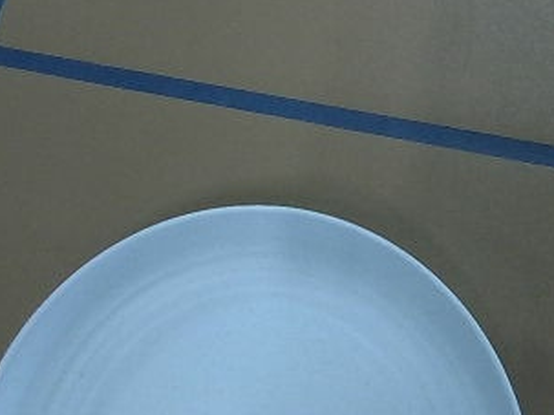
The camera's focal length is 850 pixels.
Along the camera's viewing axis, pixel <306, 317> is 37.5 centimetres out.
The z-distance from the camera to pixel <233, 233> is 37.5 centimetres.
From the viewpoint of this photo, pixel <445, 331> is 35.1 centimetres away.
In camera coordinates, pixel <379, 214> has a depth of 38.6 centimetres.
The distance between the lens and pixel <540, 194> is 37.2 centimetres.
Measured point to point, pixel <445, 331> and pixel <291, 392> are 7.2 centimetres apart.
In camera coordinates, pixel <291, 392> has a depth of 37.2 centimetres.
